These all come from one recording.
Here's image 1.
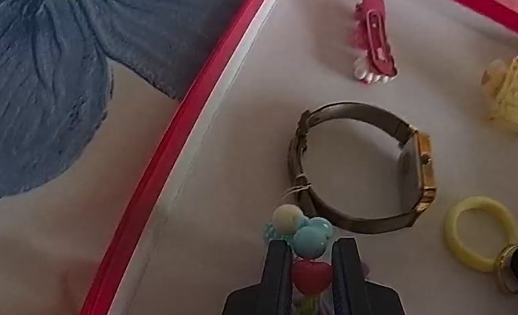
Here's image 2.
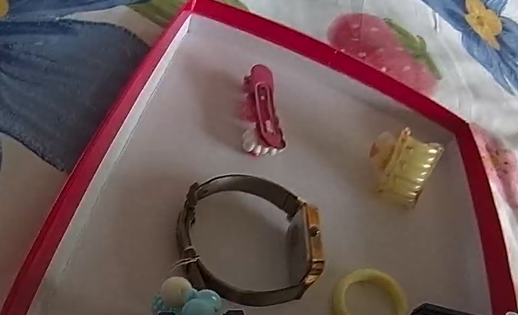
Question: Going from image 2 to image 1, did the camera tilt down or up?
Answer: down

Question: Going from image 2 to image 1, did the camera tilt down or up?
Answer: down

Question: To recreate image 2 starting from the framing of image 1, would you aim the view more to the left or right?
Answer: right

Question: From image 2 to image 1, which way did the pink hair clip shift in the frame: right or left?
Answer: right

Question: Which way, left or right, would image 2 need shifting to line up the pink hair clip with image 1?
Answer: right

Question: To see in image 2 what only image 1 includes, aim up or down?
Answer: down

